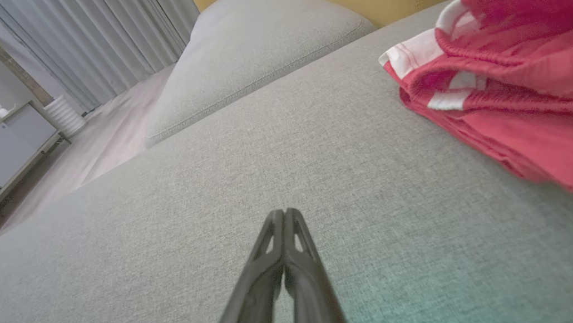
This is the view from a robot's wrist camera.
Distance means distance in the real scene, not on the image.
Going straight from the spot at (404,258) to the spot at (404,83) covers 12.4 cm.
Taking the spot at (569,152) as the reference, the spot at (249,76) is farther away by 45.6 cm.
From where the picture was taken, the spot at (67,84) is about 339.6 cm away.
